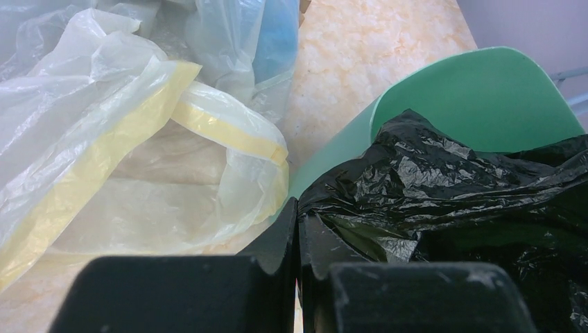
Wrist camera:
Is the spot at <37, 298> nearer to the camera than the spot at <559, 80>, or the other way round? -> the spot at <37, 298>
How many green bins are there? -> There is one green bin.
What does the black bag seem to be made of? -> Thin plastic
Compare the depth of the black trash bag at <451, 173> and the spot at <220, 229>; which is closer to the camera? -> the black trash bag at <451, 173>
Please tell me whether the spot at <281, 254> or the spot at <335, 202> is farther from the camera. -> the spot at <335, 202>
Which of the spot at <500, 48> and the spot at <147, 34> is at the front, depth-wise? -> the spot at <500, 48>
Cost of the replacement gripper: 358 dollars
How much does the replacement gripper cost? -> The replacement gripper costs 358 dollars.
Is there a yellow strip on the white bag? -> Yes, the white bag has a yellow strip along its opening.
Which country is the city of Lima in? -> Peru
